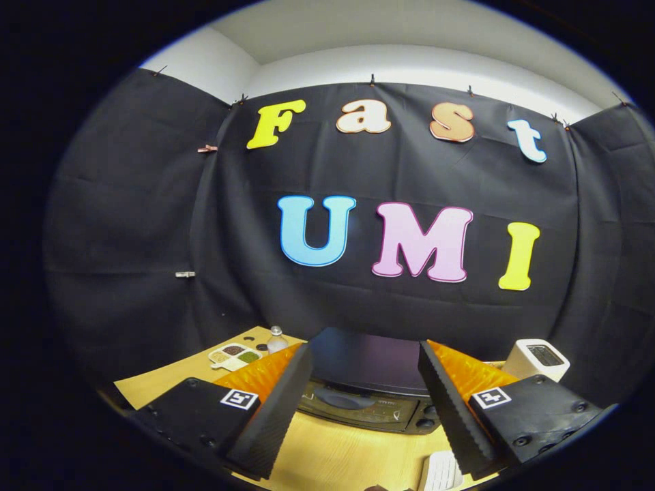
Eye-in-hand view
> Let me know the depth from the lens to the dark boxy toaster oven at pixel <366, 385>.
about 298 mm
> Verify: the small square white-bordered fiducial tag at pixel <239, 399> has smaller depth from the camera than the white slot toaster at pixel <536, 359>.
yes
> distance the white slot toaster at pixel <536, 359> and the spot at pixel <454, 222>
about 597 mm
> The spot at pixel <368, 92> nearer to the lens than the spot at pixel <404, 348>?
no
